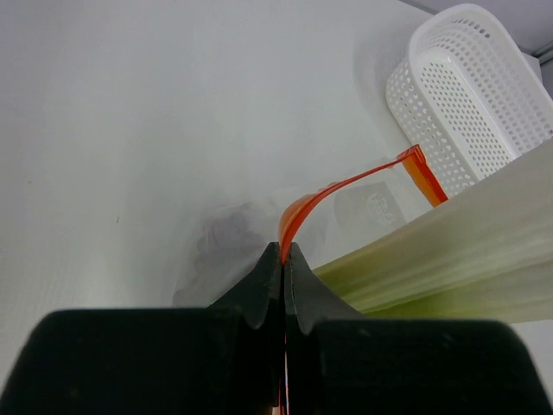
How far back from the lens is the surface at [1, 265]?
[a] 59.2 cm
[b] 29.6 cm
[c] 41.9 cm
[b] 29.6 cm
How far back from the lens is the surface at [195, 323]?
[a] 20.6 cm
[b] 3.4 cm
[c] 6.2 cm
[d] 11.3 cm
[b] 3.4 cm
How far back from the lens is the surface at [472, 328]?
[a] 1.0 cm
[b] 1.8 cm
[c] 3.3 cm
[c] 3.3 cm
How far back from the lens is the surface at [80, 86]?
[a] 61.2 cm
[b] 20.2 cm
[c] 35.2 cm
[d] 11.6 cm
[c] 35.2 cm
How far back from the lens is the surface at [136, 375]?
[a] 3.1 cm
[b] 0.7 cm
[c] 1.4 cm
[a] 3.1 cm
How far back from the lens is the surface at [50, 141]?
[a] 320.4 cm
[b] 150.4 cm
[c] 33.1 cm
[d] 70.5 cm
[c] 33.1 cm
